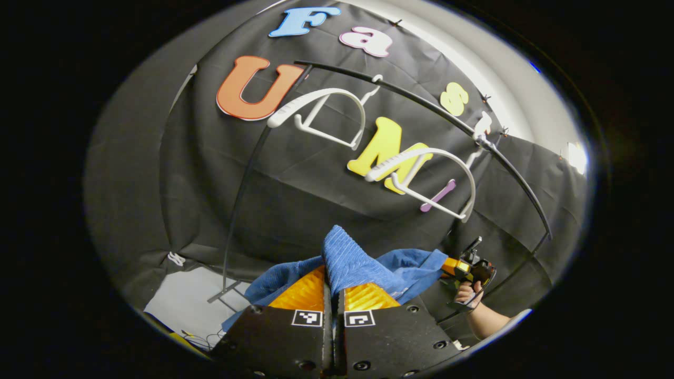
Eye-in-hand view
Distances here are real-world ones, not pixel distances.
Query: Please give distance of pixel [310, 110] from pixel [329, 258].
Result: The actual distance between pixel [310, 110] and pixel [329, 258] is close to 53.6 centimeters.
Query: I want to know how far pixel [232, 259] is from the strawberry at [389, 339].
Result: This photo doesn't show any strawberry.
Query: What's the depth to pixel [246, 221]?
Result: Along the camera's viewing axis, pixel [246, 221] is 67.6 centimeters out.
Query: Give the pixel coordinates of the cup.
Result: I can't see the cup here.
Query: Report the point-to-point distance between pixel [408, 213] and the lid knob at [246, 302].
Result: No lid knob in view, so I can't say.
